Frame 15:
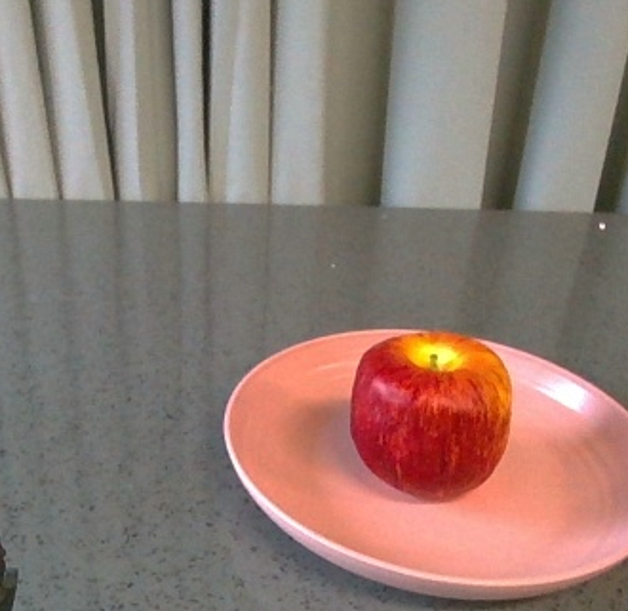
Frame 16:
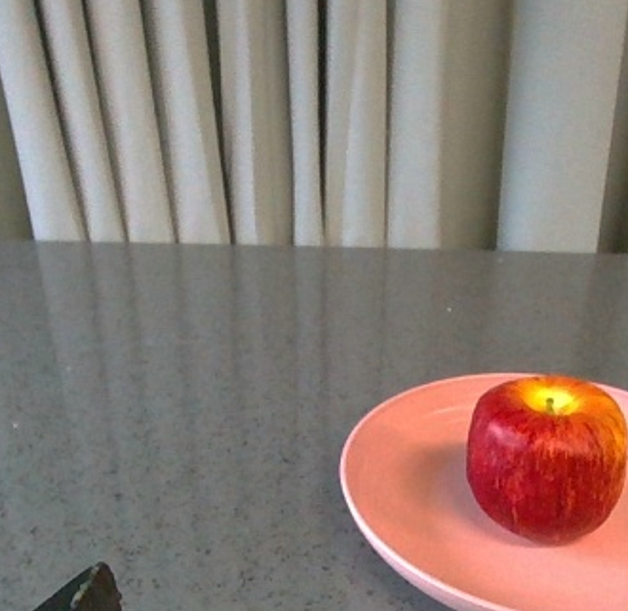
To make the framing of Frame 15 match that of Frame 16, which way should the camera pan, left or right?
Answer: left
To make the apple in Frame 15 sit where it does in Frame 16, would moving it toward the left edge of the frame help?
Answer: no
